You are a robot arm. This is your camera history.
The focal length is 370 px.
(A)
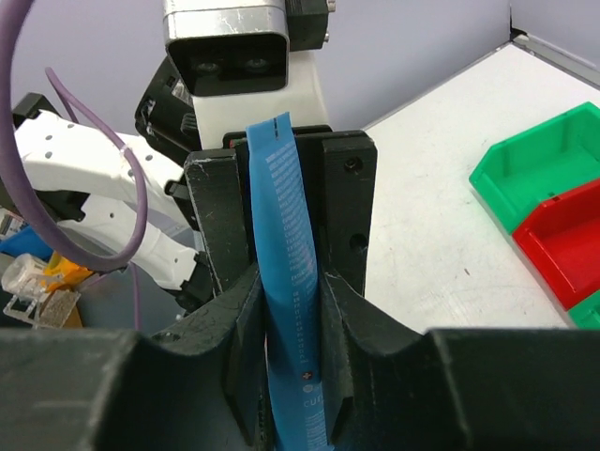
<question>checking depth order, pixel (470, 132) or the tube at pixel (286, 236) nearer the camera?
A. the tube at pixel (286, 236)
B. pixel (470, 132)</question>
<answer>A. the tube at pixel (286, 236)</answer>
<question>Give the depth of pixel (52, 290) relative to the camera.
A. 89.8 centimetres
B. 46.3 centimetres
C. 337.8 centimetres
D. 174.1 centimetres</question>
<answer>A. 89.8 centimetres</answer>
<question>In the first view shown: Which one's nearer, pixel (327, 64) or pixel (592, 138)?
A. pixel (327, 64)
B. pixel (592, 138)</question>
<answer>B. pixel (592, 138)</answer>
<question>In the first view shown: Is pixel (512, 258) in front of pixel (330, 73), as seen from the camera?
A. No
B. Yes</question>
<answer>B. Yes</answer>
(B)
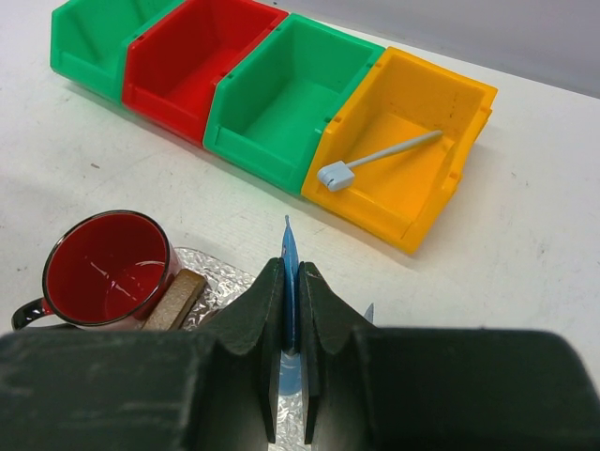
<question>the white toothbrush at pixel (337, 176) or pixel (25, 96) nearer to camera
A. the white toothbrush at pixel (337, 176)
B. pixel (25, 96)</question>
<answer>A. the white toothbrush at pixel (337, 176)</answer>
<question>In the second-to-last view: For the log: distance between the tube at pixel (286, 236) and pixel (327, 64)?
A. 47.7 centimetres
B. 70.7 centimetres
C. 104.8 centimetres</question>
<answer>B. 70.7 centimetres</answer>
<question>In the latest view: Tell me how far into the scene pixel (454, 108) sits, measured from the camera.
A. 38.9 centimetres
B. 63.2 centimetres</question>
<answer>A. 38.9 centimetres</answer>
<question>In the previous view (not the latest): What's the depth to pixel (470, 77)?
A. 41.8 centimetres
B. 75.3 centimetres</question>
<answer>B. 75.3 centimetres</answer>
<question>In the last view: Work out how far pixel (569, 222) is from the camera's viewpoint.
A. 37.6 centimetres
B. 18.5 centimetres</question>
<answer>A. 37.6 centimetres</answer>
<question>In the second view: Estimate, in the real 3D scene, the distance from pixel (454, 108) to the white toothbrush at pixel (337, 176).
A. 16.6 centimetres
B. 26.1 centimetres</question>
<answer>A. 16.6 centimetres</answer>
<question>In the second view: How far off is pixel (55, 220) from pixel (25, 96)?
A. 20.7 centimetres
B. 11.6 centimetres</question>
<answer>A. 20.7 centimetres</answer>
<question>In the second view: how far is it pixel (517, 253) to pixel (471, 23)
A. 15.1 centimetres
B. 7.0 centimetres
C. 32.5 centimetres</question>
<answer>C. 32.5 centimetres</answer>
